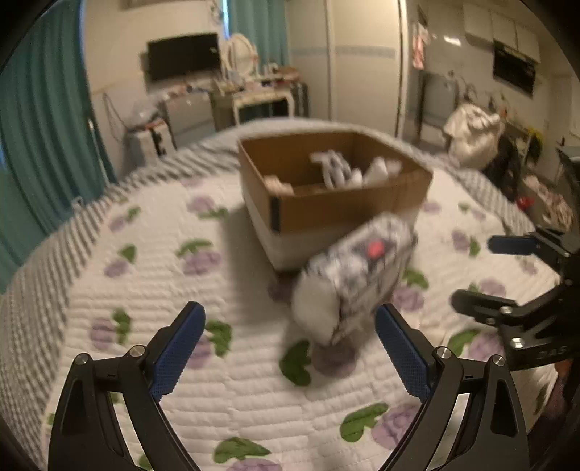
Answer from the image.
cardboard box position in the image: 326,207
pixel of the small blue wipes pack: Not visible.
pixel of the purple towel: Not in view.
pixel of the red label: 376,249
